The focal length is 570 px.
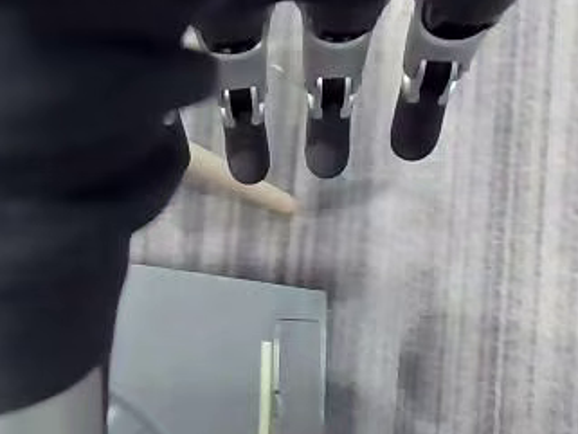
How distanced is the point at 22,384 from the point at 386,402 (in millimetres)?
511

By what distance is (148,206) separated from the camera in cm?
6.5

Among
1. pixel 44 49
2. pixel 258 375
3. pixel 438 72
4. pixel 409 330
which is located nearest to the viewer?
pixel 44 49

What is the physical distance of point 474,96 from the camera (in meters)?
0.564

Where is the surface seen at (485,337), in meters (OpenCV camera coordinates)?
(0.174, 0.109, 0.520)

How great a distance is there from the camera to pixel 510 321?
1.692 ft

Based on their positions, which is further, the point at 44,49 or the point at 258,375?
the point at 258,375

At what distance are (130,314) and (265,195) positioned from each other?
289mm

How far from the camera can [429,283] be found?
545 millimetres

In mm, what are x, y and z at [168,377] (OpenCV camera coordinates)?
(-74, 99, 338)

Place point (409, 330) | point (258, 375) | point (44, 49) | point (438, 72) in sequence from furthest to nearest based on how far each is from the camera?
point (409, 330) > point (258, 375) > point (438, 72) > point (44, 49)

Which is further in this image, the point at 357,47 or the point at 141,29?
the point at 357,47

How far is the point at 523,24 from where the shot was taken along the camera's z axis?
56.3cm

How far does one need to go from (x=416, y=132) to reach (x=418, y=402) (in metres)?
0.402

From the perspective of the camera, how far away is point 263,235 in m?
0.617

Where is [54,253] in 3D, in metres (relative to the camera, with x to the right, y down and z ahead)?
(-0.025, 0.004, 0.058)

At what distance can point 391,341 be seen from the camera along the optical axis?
21.44 inches

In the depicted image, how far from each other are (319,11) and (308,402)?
17.09 inches

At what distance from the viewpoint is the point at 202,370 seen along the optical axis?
1.209 feet

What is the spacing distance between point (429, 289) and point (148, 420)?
31.3 centimetres

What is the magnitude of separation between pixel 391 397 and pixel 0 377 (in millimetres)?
512

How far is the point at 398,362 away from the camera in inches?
21.20

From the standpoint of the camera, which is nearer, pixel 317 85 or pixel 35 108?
pixel 35 108
